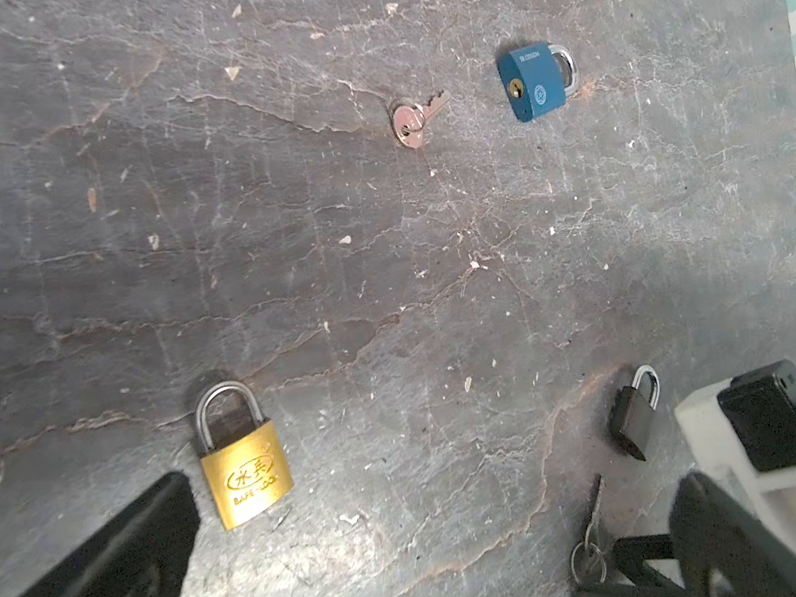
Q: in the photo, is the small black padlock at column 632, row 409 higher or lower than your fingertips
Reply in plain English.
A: The small black padlock at column 632, row 409 is higher in the photo.
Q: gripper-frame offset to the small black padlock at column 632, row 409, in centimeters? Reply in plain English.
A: The hand-frame displacement from the fingertips to the small black padlock at column 632, row 409 is 12.3 cm to the right, 12.9 cm down and 14.6 cm forward.
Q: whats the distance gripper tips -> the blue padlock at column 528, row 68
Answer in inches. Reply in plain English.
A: Right now, the blue padlock at column 528, row 68 is 9.0 in from the gripper tips.
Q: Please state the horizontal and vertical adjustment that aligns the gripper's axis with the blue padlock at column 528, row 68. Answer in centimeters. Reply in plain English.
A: To line the gripper up with the blue padlock at column 528, row 68 in its own frame, it should move 5.9 cm to the right and 4.3 cm up.
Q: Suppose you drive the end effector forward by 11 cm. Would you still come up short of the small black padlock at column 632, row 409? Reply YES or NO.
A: YES.
